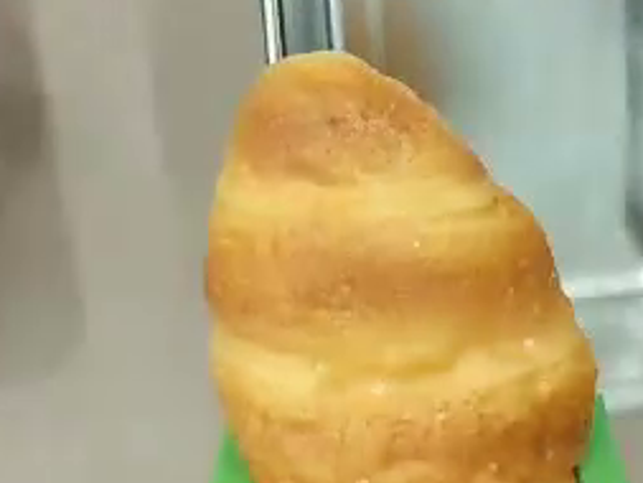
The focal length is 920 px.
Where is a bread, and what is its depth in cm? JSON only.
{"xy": [402, 354], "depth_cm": 10.6}
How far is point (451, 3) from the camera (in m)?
0.261
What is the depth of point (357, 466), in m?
0.104
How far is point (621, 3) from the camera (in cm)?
26.3
